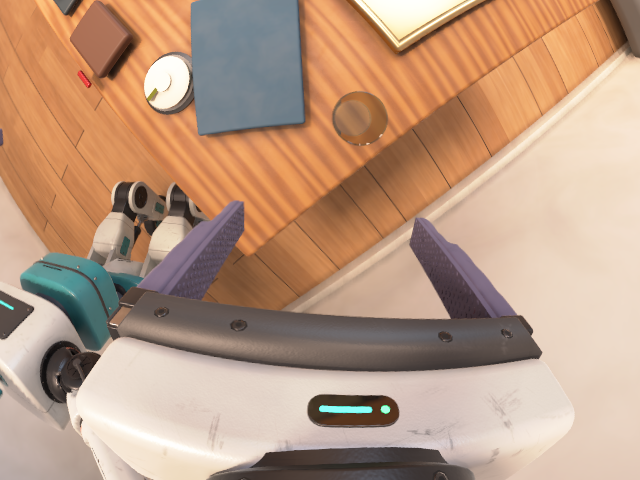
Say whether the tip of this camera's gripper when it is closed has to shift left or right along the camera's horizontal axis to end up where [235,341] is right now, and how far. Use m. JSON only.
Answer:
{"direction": "left", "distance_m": 0.029}

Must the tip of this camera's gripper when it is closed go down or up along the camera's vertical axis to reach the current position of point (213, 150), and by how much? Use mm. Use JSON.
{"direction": "up", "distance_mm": 153}

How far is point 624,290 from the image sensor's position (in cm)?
37.1

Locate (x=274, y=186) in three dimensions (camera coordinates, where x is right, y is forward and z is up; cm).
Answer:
(-8.3, 50.2, 9.8)

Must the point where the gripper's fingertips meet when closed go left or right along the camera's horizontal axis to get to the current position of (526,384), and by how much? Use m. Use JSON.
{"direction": "right", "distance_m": 0.047}

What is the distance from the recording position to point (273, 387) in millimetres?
53

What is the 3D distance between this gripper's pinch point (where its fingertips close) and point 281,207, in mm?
325

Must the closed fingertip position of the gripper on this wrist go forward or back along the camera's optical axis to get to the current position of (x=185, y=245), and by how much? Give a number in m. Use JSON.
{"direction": "back", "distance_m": 0.078}

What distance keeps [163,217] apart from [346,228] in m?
0.848

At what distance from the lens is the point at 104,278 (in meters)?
0.480

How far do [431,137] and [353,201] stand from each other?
475 mm

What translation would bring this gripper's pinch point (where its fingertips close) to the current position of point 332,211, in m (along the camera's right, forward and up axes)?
(0.052, 1.103, 0.122)

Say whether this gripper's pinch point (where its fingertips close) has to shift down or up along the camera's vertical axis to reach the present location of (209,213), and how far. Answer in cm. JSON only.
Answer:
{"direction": "up", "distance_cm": 4.0}

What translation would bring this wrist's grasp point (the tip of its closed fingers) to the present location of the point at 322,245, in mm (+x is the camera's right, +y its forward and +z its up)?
(5, 1179, -40)

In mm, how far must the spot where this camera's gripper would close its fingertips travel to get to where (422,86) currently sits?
374

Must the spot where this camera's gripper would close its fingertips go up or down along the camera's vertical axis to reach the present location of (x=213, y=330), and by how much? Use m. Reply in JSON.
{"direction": "down", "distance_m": 0.036}

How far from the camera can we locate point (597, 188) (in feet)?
1.959

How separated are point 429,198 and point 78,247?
2.222 meters

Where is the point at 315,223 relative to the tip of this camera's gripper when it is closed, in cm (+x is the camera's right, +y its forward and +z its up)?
(-2.9, 113.0, 6.7)

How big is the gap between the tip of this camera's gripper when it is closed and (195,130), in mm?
393
